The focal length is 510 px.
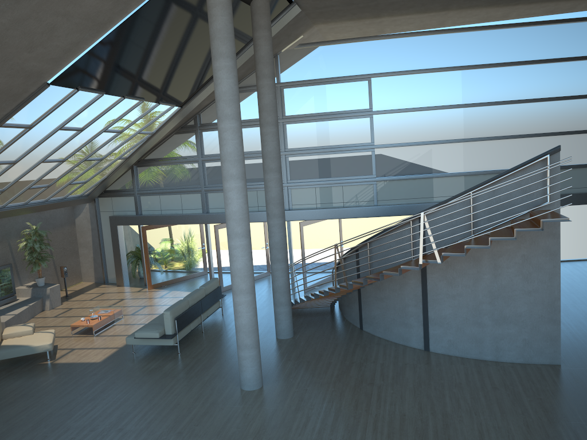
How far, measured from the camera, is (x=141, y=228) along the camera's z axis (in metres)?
15.9

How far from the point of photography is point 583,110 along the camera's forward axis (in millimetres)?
13171

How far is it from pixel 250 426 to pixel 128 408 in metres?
2.15

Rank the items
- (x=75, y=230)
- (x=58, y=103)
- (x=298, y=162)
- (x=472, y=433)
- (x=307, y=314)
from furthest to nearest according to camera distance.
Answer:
(x=75, y=230) > (x=298, y=162) > (x=307, y=314) > (x=58, y=103) > (x=472, y=433)

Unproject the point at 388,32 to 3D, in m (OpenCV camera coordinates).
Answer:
(2.75, -5.44, 14.74)

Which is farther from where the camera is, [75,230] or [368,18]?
[75,230]

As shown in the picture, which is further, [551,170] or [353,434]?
[551,170]

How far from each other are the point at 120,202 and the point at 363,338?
31.3 ft

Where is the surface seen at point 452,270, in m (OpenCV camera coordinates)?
(2.79, 0.88, 8.93)

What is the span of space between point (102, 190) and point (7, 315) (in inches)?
193

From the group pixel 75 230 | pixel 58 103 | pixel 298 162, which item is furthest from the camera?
pixel 75 230

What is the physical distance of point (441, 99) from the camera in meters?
13.3

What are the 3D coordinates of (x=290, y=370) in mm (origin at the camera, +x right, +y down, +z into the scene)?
(-56, 2674, 9034)

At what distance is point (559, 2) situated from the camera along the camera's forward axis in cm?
1274

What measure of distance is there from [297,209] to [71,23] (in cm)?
804

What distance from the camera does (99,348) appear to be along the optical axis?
10.8 meters

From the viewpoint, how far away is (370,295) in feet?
34.1

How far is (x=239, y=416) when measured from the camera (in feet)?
24.7

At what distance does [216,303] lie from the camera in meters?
12.4

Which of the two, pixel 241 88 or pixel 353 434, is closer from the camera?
pixel 353 434

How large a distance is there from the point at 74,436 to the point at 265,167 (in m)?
5.70

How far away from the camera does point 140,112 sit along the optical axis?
11899 millimetres

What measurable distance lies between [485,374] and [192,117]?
34.0ft
